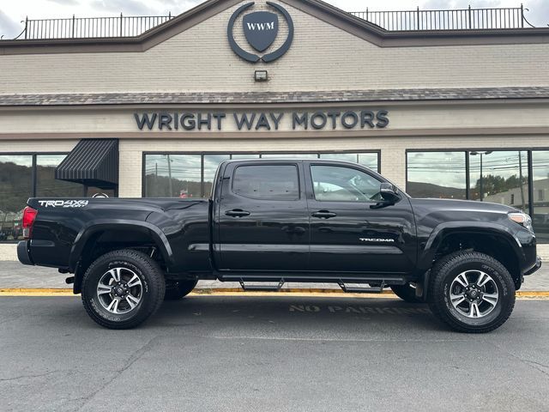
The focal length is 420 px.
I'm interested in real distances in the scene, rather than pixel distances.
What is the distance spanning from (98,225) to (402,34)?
10.4 m

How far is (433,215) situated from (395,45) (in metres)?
8.68

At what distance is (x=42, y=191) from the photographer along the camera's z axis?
12.0m

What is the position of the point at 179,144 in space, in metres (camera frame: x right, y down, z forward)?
(-2.69, -1.74, 11.91)

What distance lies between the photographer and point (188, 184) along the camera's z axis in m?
11.9

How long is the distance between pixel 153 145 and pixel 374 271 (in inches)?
342

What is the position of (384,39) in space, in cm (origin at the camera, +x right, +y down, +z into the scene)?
(316, -475, 1203)

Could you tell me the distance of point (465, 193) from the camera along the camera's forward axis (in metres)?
11.5

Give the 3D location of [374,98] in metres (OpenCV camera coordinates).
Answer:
(2.72, -2.93, 11.43)

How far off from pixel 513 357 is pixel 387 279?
1.45 metres

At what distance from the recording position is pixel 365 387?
3.38 metres

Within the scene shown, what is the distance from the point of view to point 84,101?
1186cm

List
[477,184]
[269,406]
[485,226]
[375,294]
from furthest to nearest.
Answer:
[477,184] → [375,294] → [485,226] → [269,406]

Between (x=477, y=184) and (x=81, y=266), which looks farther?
(x=477, y=184)

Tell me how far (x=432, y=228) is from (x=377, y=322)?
1437mm

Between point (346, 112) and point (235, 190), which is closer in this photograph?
point (235, 190)

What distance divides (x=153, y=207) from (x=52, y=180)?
847 centimetres

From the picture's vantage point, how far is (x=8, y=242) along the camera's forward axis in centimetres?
1191

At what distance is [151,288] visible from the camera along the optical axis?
489cm

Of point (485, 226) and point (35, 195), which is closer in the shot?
point (485, 226)

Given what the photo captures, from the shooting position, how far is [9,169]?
476 inches

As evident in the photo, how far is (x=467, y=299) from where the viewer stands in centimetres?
489

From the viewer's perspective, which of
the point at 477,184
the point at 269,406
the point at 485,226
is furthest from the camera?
the point at 477,184
